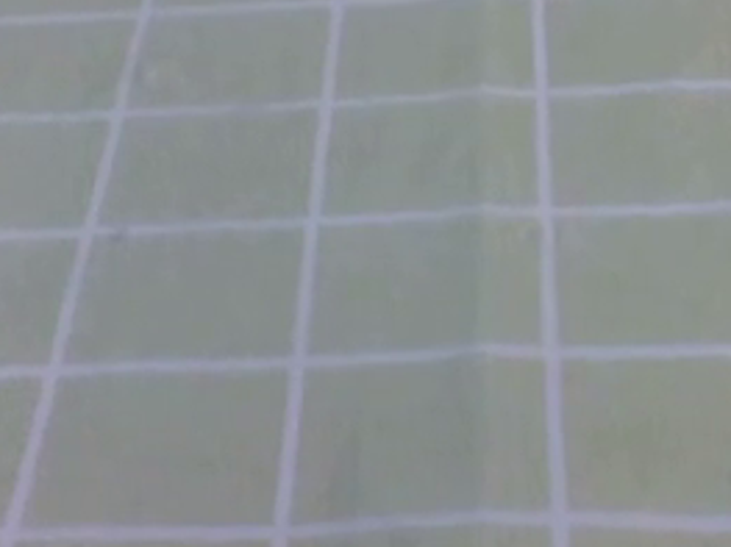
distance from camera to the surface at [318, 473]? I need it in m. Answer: Around 0.296m
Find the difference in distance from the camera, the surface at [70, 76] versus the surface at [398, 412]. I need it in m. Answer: Around 0.086m
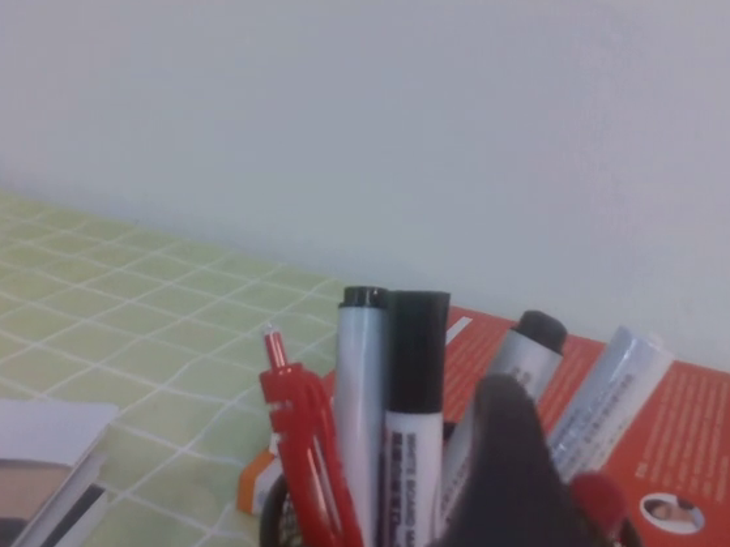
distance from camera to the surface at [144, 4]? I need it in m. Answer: Around 0.665m
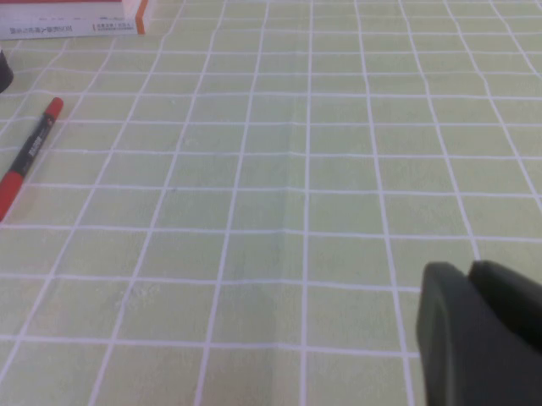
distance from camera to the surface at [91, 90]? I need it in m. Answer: Around 0.443m
